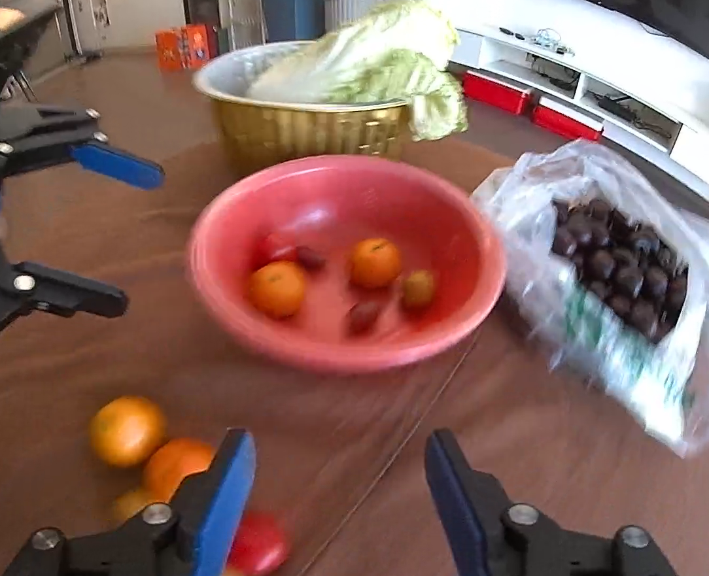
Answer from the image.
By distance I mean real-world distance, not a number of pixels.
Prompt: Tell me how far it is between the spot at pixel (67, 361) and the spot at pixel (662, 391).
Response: 41.8 cm

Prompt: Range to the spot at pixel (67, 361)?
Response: 23.2 cm

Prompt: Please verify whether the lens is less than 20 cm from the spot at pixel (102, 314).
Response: yes

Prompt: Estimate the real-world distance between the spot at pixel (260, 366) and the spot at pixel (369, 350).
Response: 8.8 cm

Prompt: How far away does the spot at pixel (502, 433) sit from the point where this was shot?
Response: 21.8 cm

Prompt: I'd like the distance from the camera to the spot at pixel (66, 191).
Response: 137.5 cm

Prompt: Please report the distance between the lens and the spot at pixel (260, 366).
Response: 24.2 cm

